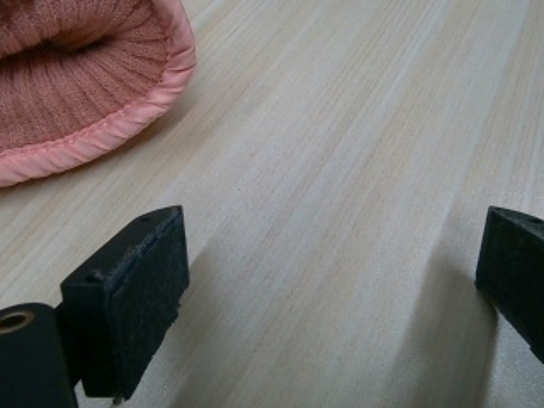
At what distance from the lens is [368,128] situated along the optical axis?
127mm

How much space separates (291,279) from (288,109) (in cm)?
6.3

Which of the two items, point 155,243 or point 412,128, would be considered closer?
point 155,243

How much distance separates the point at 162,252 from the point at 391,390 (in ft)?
0.21

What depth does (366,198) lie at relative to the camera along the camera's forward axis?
11.4 centimetres

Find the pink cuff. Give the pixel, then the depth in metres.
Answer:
(51, 94), 0.112 metres

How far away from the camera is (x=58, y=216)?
0.385ft

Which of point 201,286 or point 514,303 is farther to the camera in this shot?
point 201,286

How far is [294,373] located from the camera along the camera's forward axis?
0.09 meters

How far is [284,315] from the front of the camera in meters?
0.10

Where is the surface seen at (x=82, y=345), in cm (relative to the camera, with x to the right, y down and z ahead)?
(-3.1, 2.4, 6.3)

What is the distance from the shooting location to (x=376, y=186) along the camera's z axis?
0.379ft

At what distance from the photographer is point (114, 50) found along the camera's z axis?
111 millimetres

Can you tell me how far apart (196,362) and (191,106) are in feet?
0.28

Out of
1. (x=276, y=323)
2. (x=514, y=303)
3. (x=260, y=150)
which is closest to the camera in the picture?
(x=514, y=303)

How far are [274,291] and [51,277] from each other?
63 millimetres

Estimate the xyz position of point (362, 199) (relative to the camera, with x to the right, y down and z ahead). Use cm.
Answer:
(2.9, -0.1, 11.3)

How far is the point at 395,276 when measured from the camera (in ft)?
0.33
